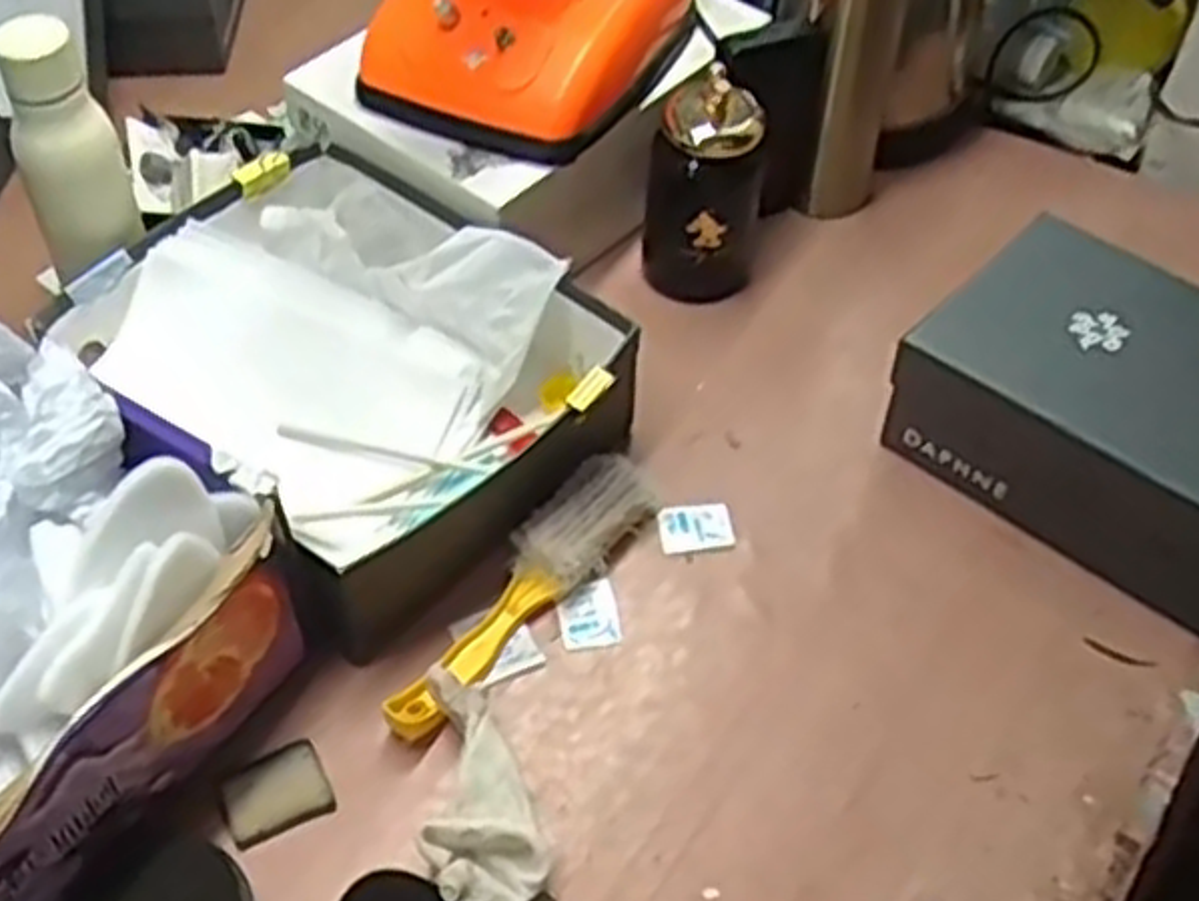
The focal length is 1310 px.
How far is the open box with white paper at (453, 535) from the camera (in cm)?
84.0
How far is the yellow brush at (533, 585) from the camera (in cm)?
78.3
